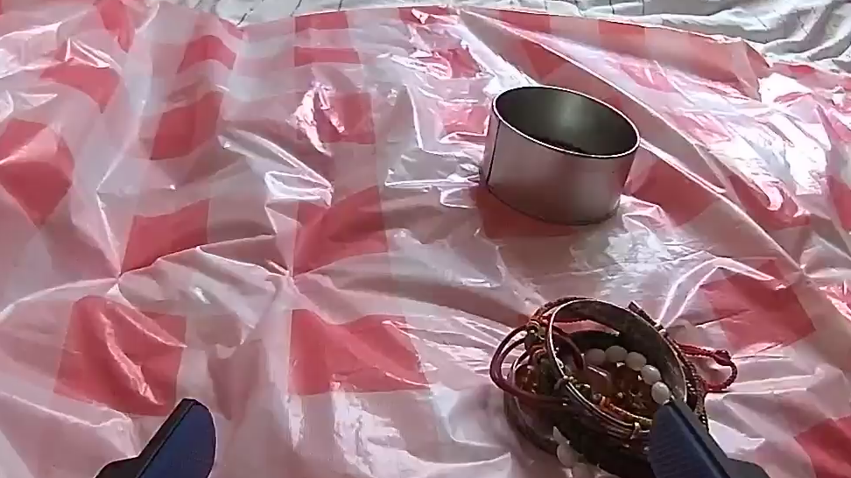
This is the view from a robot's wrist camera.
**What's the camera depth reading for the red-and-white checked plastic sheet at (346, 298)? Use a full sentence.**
In this image, the depth of the red-and-white checked plastic sheet is roughly 26.6 centimeters.

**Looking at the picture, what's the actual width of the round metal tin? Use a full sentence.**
The real width of the round metal tin is roughly 9.0 centimeters.

